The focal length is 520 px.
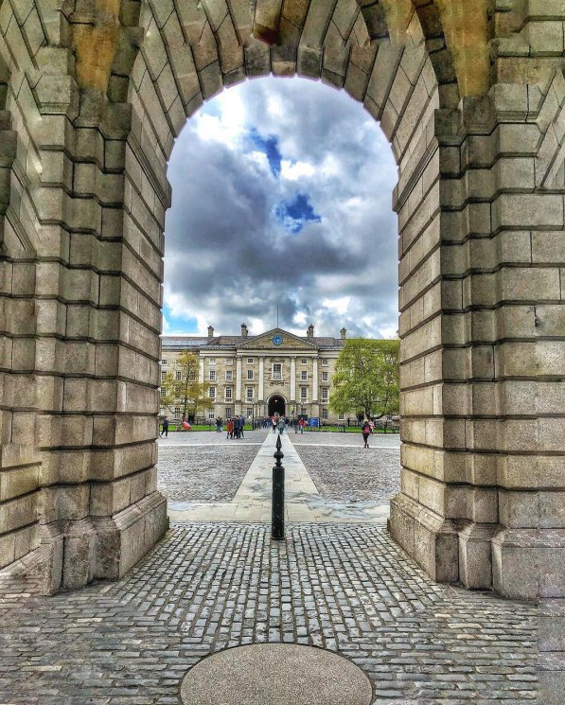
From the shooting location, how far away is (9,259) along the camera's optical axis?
4367 millimetres

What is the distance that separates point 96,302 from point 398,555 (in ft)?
16.0

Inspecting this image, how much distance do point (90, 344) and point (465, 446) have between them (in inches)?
172

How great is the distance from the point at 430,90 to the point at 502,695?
6.34 meters

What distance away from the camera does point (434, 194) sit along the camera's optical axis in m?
6.34

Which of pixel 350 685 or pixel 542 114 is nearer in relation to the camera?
pixel 350 685

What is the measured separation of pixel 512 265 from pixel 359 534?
455cm

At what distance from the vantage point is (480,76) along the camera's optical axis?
605 centimetres

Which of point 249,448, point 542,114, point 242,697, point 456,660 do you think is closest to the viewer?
point 242,697

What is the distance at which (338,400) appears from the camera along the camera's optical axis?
6574 cm

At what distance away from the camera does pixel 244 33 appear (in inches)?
297

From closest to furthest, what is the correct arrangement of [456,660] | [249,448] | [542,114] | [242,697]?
1. [242,697]
2. [456,660]
3. [542,114]
4. [249,448]

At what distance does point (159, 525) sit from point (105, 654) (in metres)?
3.61

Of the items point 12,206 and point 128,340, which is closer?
point 12,206

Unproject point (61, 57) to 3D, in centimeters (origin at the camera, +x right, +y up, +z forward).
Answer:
(-246, 329, 582)

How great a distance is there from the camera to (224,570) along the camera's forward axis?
239 inches

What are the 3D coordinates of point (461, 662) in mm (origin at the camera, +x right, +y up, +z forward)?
(1316, -2284, 3838)

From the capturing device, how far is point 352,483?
552 inches

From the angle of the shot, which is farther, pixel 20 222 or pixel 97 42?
pixel 97 42

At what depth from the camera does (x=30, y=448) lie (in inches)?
211

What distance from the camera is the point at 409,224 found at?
7666 mm

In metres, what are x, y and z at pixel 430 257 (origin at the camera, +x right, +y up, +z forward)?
(1.84, 1.18, 6.53)

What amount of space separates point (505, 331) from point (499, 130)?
2.23 meters
